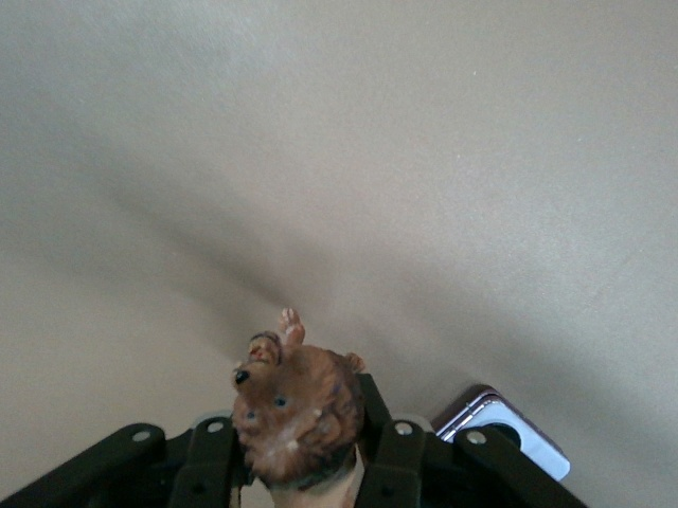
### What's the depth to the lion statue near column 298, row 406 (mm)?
101 mm

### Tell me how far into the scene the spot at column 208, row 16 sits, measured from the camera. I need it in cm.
19.6 cm

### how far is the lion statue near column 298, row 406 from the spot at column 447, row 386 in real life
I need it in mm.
167 mm

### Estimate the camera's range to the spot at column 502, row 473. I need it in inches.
3.8 in

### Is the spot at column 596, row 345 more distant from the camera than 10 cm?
yes

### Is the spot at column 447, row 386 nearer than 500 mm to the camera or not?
yes

